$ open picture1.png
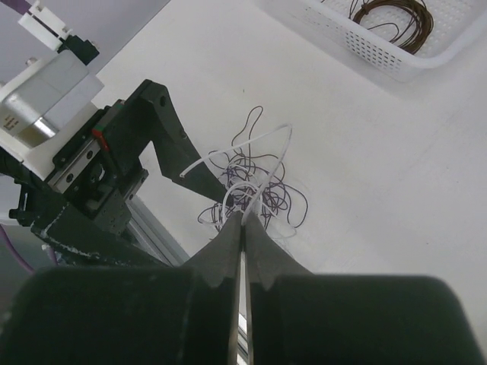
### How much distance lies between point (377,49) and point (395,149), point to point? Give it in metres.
0.151 m

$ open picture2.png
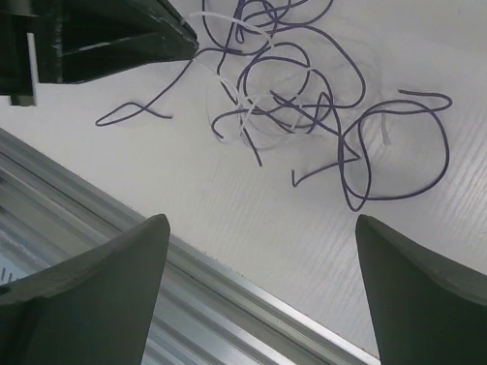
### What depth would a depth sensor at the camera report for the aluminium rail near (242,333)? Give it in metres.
0.310 m

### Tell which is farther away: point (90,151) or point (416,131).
Point (90,151)

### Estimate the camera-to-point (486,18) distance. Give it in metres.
0.217 m

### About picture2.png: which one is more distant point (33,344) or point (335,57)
Point (335,57)

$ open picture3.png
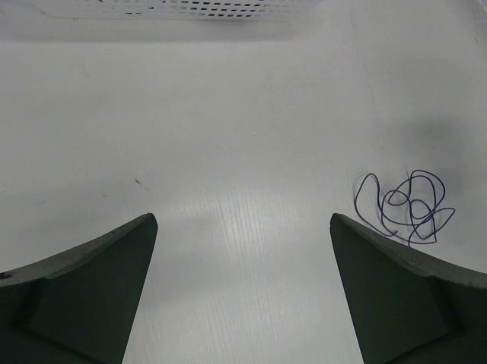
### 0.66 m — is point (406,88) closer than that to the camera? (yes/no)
Yes

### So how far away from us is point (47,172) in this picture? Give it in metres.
0.278 m

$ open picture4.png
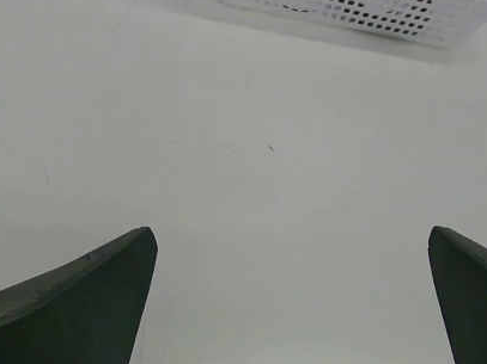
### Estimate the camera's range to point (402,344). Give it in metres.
0.353 m

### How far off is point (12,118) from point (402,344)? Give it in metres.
0.364 m

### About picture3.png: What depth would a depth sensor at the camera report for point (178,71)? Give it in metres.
0.324 m

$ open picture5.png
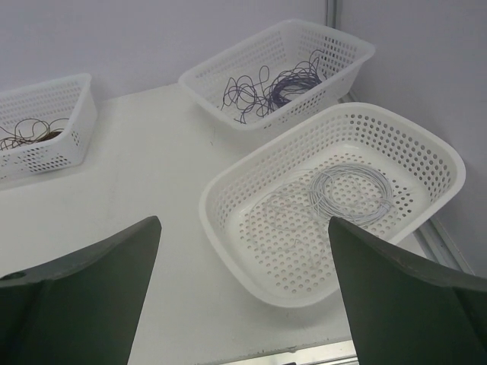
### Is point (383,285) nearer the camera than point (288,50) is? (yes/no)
Yes

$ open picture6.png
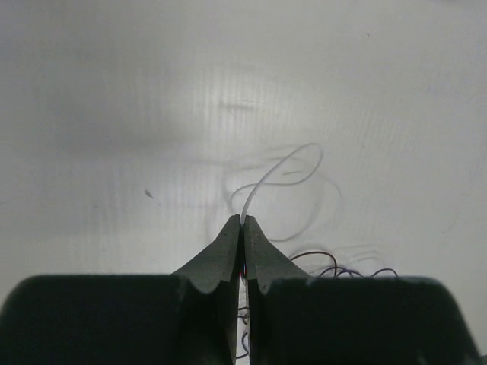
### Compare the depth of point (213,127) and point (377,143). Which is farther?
Point (377,143)

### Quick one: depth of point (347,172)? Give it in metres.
0.239 m

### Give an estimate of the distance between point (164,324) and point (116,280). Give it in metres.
0.008 m

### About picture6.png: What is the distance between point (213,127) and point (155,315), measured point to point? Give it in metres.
0.170 m

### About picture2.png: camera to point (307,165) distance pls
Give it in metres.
0.272 m

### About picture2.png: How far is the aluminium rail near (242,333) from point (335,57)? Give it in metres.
0.226 m

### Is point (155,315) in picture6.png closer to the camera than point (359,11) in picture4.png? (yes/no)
Yes

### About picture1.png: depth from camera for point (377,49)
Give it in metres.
0.430 m

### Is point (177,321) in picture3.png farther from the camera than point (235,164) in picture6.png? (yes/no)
Yes

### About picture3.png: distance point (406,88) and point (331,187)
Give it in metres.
0.187 m

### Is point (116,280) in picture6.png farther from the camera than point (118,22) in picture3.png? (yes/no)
No

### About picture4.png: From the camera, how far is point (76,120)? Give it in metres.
0.414 m

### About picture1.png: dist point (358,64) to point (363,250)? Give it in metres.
0.314 m

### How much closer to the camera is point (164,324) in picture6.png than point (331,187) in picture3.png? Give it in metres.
0.326 m

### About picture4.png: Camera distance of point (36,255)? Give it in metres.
0.355 m

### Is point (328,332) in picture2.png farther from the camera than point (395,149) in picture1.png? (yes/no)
No

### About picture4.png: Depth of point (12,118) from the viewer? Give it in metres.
0.408 m

